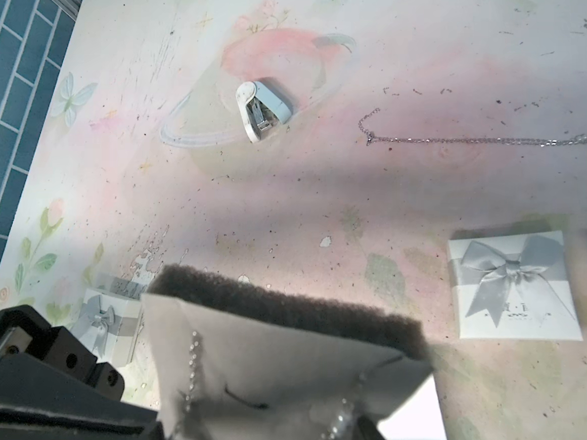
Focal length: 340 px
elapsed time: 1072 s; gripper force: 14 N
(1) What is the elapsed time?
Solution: 1072 s
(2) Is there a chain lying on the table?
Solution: Yes, a thin silver chain is lying on the table.
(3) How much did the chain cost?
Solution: Can't tell from the photo.
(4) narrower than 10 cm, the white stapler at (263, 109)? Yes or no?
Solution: Yes.
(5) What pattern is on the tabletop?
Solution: It has faded pastel leaves, flowers and a butterfly.
